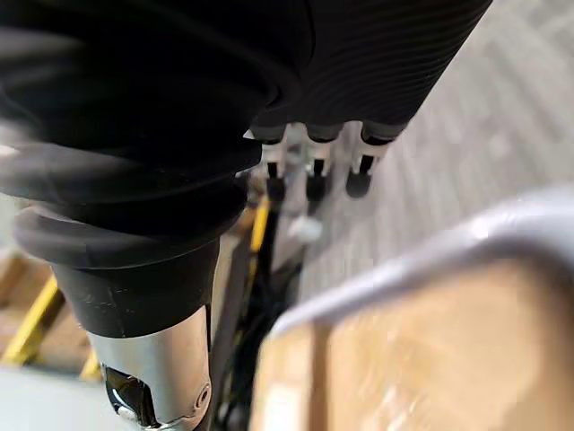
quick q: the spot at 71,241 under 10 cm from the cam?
yes
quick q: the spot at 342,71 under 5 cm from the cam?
no
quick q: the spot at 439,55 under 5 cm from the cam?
no
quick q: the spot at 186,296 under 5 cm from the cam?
no
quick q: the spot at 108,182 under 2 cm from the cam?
no
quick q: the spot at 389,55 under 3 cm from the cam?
no
